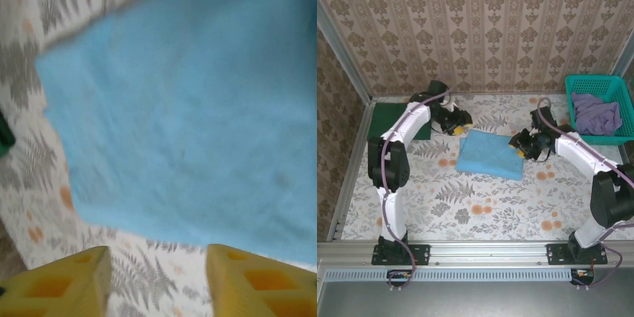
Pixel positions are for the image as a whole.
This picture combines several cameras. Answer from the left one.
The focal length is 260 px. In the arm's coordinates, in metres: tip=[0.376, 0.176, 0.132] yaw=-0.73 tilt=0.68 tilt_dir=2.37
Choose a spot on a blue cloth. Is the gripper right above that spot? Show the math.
Blue cloth: at (200, 125)
Spot straight below the gripper: (253, 164)
Offset right in the picture ≈ -0.042 m
Offset up in the picture ≈ 0.017 m
Picture right, in the arm's axes = (cos(yaw), sin(yaw)) = (cos(-0.73), sin(-0.73)) = (0.745, -0.667)
Picture up, in the arm's axes = (-sin(yaw), cos(yaw)) = (0.667, 0.745)
Move = offset right × picture right + offset up × picture up = -0.042 × (0.745, -0.667) + 0.017 × (0.667, 0.745) = (-0.020, 0.041) m
Target = tip + move = (0.376, 0.176) + (-0.020, 0.041) = (0.356, 0.217) m
Length of the move = √((-0.020)² + 0.041²) = 0.046 m
Lined up (within 0.02 m)? 0.046 ≥ 0.02, so no
